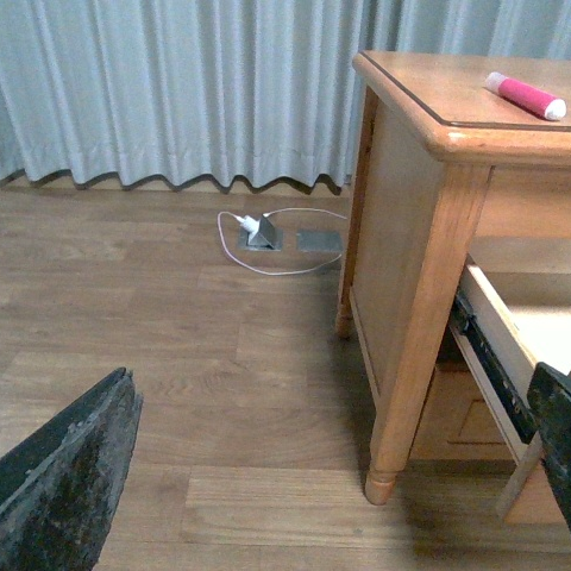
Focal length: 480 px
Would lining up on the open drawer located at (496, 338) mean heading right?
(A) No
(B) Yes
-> (B) Yes
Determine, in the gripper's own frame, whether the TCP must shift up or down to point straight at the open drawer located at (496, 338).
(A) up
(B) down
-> (B) down
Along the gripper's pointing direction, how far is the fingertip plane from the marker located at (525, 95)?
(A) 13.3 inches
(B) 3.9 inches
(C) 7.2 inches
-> (A) 13.3 inches
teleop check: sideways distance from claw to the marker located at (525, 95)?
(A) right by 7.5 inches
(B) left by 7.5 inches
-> (A) right by 7.5 inches
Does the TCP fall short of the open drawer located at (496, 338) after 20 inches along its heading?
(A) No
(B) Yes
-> (A) No
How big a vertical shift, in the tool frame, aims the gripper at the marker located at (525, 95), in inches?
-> Up by 0.5 inches
